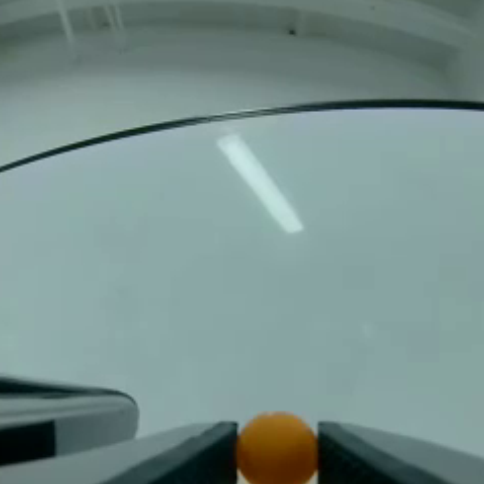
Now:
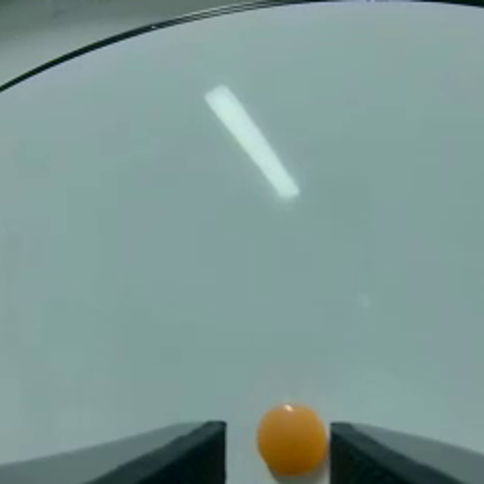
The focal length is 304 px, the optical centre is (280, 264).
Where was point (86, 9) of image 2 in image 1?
[107, 57]
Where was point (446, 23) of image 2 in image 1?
[432, 128]
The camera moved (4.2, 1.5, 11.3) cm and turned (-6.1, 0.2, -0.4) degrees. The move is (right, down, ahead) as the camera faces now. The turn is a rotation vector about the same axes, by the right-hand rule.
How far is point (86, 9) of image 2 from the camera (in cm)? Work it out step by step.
Same point in image 1: (107, 57)
Lens distortion: too large to triangulate
Depth ~ 120.7 cm
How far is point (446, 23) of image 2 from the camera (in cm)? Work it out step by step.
Same point in image 1: (432, 128)
Lens distortion: too large to triangulate
Depth ~ 22.0 cm
